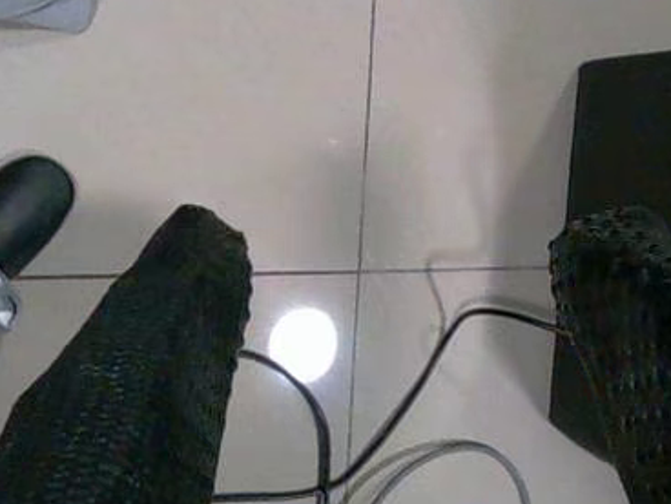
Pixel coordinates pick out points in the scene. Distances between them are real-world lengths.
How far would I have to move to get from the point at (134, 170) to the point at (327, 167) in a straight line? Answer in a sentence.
Going straight from the point at (134, 170) to the point at (327, 167) covers 7.1 in.
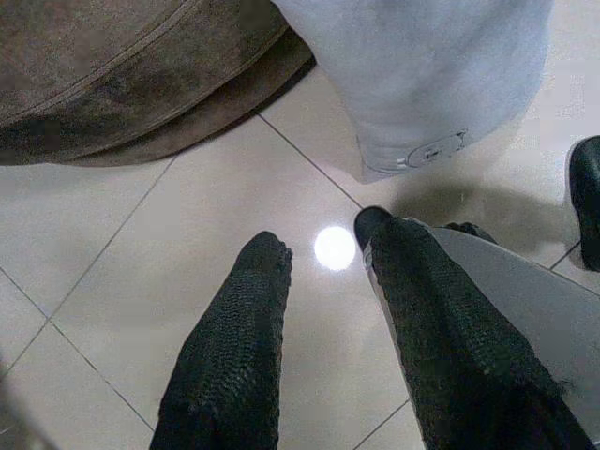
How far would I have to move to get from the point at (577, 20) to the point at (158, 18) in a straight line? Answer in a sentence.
Going straight from the point at (577, 20) to the point at (158, 18) covers 22.7 in.
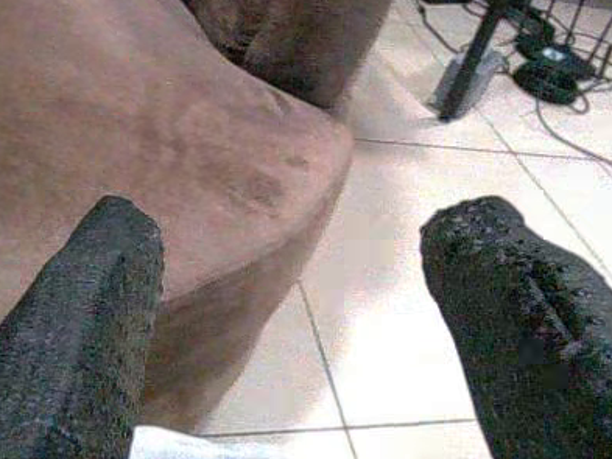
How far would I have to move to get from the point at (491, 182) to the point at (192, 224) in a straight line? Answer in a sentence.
Going straight from the point at (491, 182) to the point at (192, 224) covers 37.0 in.
